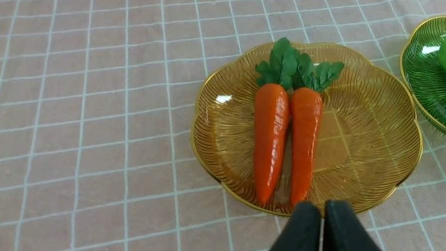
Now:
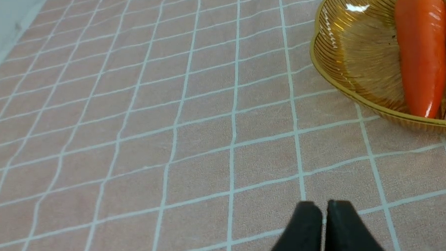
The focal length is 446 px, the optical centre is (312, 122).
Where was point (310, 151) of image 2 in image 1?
[185, 210]
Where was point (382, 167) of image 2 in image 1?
[233, 227]
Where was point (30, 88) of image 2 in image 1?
out of view
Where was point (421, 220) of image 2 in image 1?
out of view
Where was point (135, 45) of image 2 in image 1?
[27, 78]
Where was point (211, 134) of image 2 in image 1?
[107, 187]
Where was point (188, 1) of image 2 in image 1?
[77, 33]
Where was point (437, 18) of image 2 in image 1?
[281, 120]
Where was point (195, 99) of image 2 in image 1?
[91, 150]
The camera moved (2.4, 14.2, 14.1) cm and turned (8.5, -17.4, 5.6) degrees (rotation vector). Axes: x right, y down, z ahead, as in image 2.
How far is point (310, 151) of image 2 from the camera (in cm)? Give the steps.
Match in image 1: (185, 210)
Lens distortion: small
Without the rotation = (185, 210) rotated by (-8.5, 17.4, -5.6) degrees = (334, 283)
Parallax in y = 283 − 151 = 132 px
Pixels from centre = 283 − 122 = 161 px
Depth = (focal length × move down − pixels from centre × move ahead) / parallax = (446 × 14.2 − 161 × 14.1) / 132 = (6333.2 − 2270.1) / 132 = 4063.1 / 132 = 30.8 cm
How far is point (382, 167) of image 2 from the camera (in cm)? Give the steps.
Match in image 1: (233, 227)
Lens distortion: small
Without the rotation = (233, 227) rotated by (-8.5, 17.4, -5.6) degrees = (384, 301)
Parallax in y = 301 − 167 = 134 px
Pixels from centre = 301 − 122 = 179 px
Depth = (focal length × move down − pixels from centre × move ahead) / parallax = (446 × 14.2 − 179 × 14.1) / 134 = (6333.2 − 2523.9) / 134 = 3809.3 / 134 = 28.4 cm
